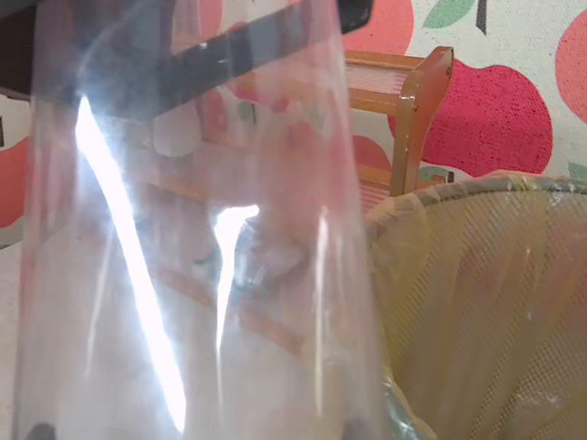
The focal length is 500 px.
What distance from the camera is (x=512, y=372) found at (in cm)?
40.2

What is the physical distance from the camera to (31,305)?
6.5cm

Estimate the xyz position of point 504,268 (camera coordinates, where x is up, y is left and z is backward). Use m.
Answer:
(-0.027, -0.132, -0.368)

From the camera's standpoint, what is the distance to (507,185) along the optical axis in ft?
1.15

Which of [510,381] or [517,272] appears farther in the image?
[510,381]

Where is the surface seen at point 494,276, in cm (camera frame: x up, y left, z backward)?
(-3.2, -12.6, -37.0)

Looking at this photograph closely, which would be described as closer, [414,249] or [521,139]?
[414,249]

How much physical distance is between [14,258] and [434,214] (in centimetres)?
63.1

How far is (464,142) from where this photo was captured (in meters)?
0.65

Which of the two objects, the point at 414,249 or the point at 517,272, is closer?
the point at 414,249

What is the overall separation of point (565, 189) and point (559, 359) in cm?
11.1

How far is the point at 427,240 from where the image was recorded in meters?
0.34

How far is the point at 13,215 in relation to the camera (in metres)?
0.78

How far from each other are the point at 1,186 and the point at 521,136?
727mm

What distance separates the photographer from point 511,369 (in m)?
0.40

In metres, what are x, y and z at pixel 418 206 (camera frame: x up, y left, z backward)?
(0.009, -0.072, -0.328)

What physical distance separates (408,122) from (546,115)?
26.3 cm

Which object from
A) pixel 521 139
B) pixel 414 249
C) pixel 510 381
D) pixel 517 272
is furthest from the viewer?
pixel 521 139

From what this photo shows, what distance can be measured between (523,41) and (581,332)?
1.021 ft

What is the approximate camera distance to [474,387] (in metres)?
0.41

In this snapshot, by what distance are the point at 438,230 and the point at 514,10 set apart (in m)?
0.33

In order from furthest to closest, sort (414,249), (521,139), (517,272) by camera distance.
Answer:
(521,139), (517,272), (414,249)

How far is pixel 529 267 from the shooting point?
0.37 meters
